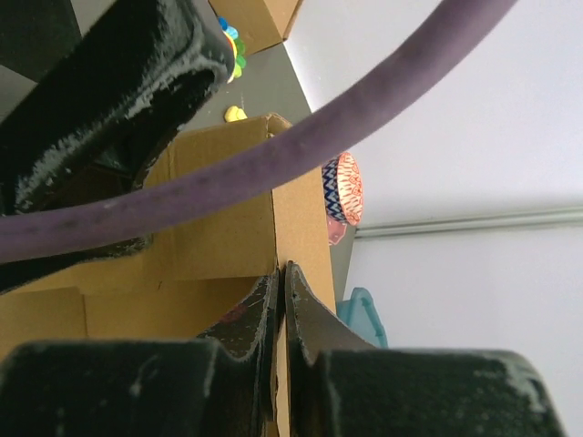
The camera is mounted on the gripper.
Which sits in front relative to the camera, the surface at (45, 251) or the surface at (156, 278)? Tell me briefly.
The surface at (45, 251), I think.
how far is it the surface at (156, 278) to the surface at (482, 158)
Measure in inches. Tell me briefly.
About 27.5 in.
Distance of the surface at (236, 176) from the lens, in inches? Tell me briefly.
Approximately 2.5 in.
